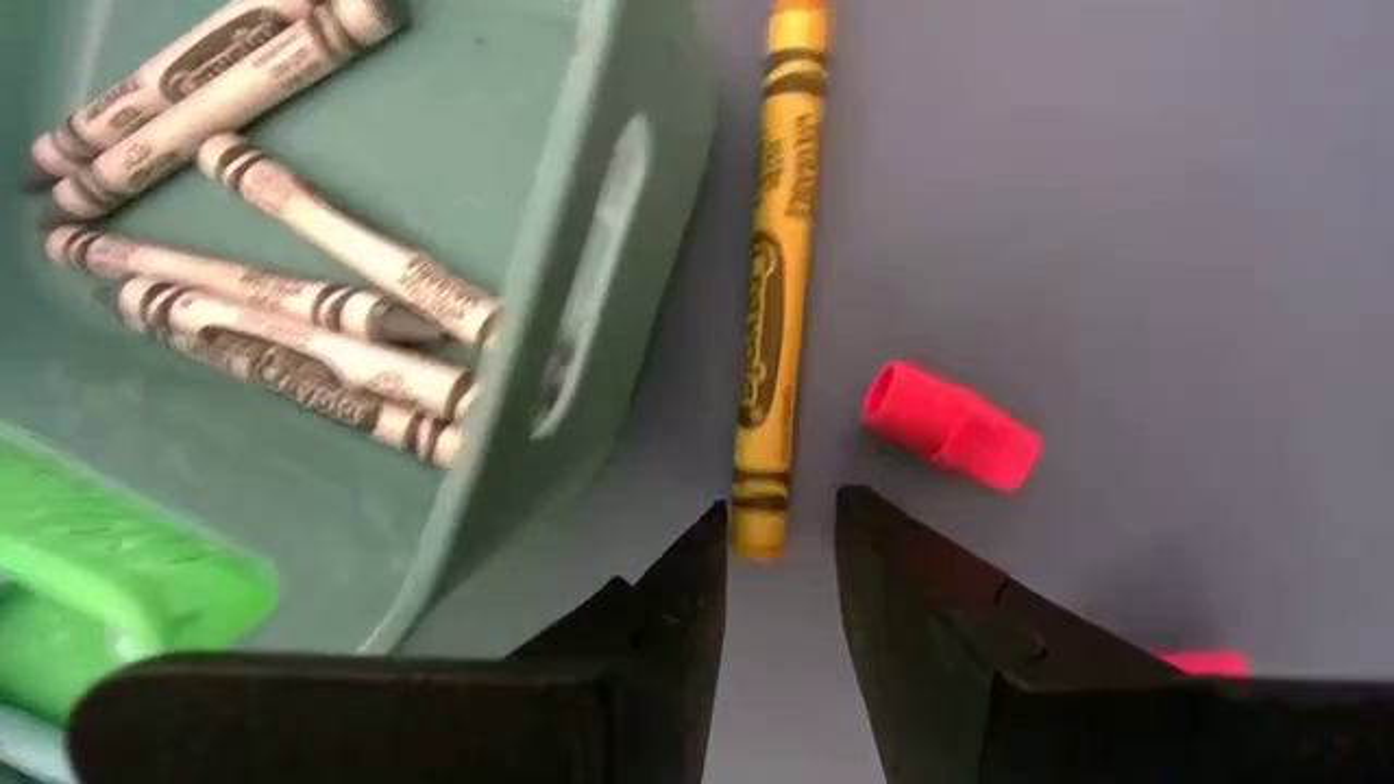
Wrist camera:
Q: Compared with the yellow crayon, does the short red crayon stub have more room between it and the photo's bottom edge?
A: no
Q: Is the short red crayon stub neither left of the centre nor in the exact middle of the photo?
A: yes
